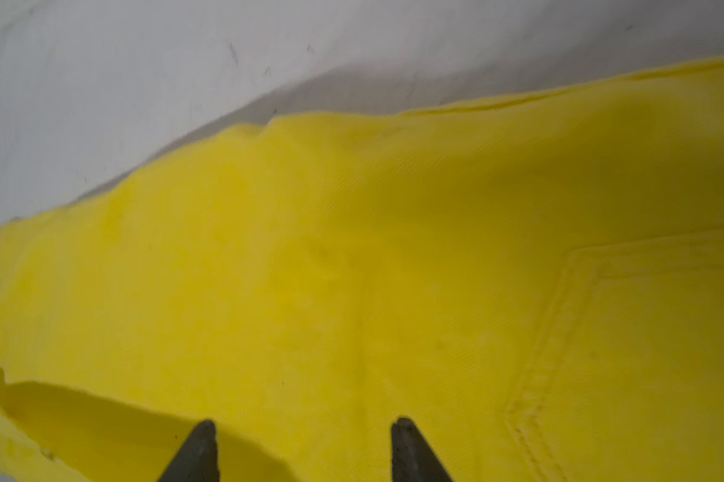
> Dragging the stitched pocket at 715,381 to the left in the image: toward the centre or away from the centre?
Toward the centre
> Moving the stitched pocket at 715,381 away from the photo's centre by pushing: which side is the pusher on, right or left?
Left
